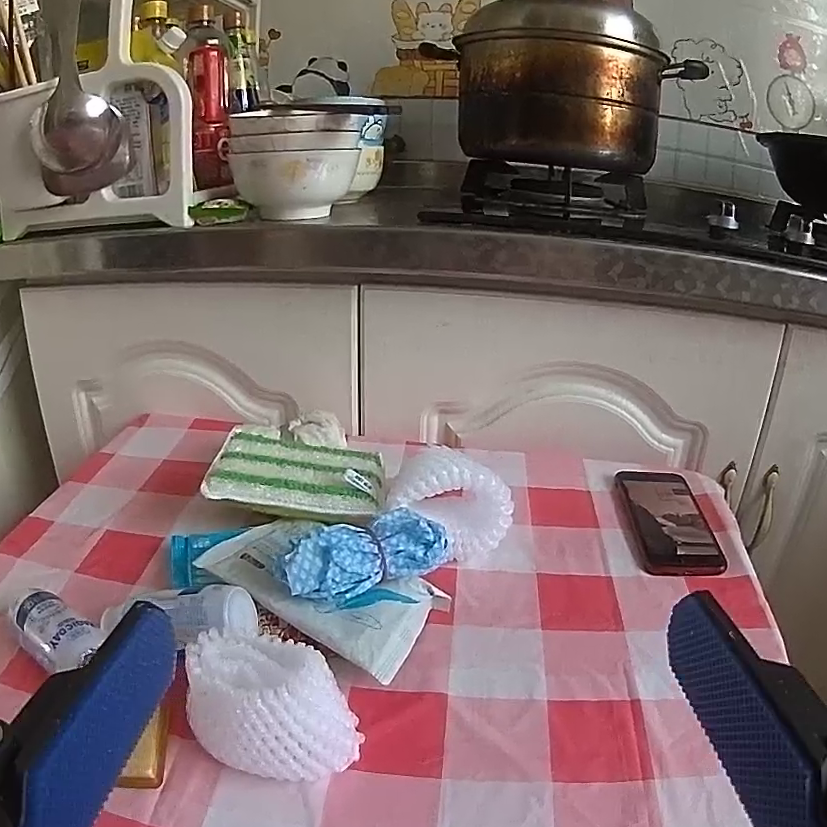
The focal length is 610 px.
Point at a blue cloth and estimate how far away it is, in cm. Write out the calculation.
Location: (337, 561)
Edge pixels: (287, 585), (436, 523)
Span in the image = sqrt((436 - 287)^2 + (585 - 523)^2) = 161 px
Real span: about 9.5 cm
Depth = focal length * real span / span in the image = 610 * 9.5 / 161 = 36.0 cm
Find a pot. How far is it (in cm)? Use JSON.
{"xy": [565, 73], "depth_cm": 57.7}
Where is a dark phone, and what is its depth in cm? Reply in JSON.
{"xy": [676, 543], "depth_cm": 44.1}
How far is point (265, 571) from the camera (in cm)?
36.8
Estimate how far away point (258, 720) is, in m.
0.25
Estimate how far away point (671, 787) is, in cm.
26.2
